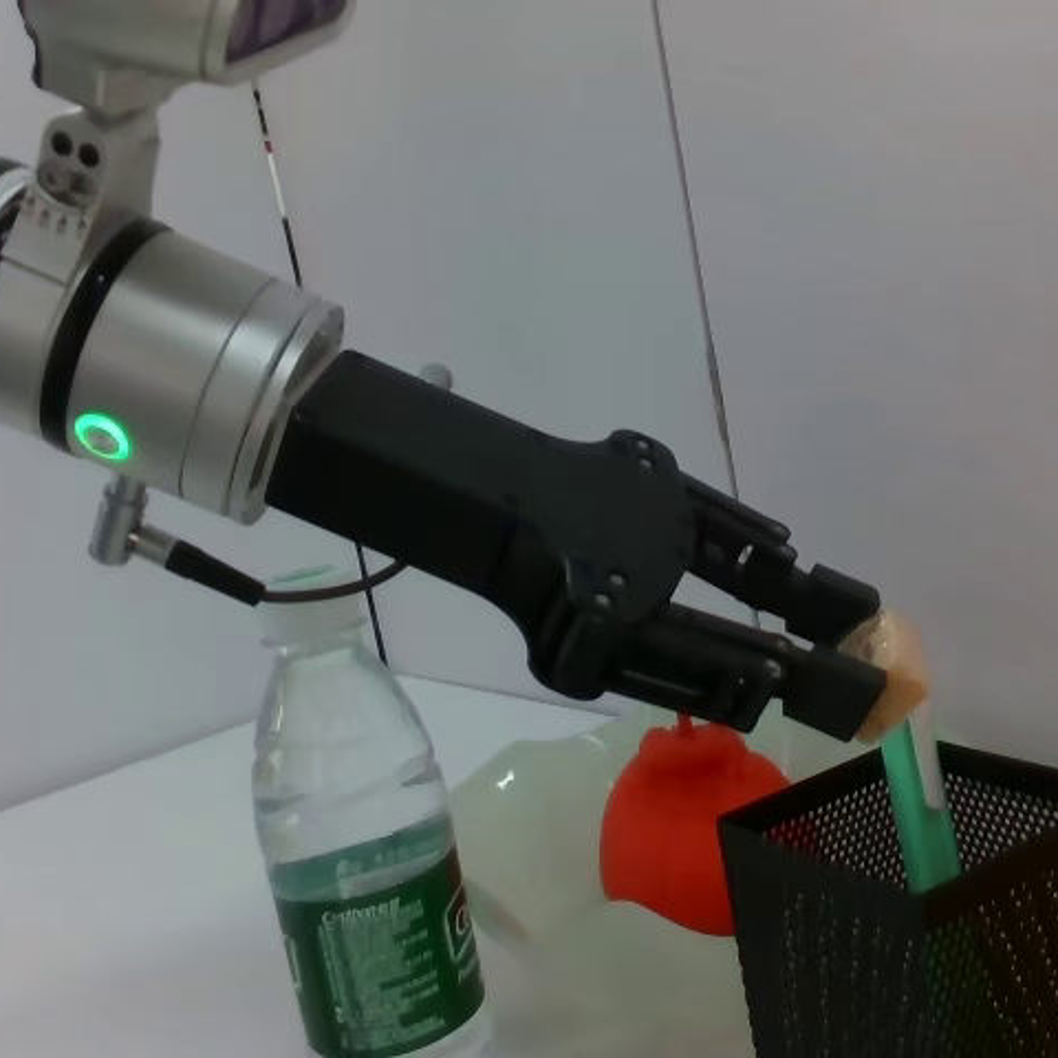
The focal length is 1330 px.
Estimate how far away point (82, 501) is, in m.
0.882
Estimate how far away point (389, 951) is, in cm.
40.6
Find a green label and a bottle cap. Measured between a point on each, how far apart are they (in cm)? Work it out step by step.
Green label: pixel (384, 964), depth ≈ 40.6 cm
Bottle cap: pixel (292, 622), depth ≈ 40.4 cm
Difference in the image plane ≈ 10.7 cm
Depth difference = 40.6 - 40.4 = 0.2 cm
Straight-line distance = √(difference in the image plane² + depth difference²) = √(10.7² + 0.2²) = 10.7 cm
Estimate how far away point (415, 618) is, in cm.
96.3
